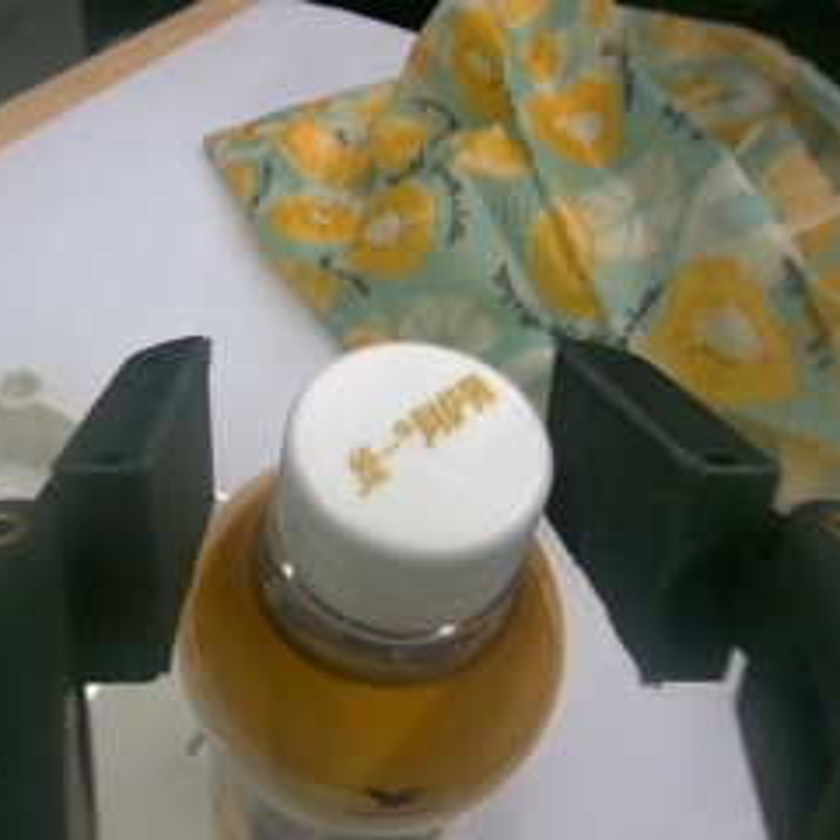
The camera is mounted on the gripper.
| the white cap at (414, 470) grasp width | 1 inch |
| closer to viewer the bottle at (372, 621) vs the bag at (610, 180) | The bottle |
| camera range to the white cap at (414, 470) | 3 inches |
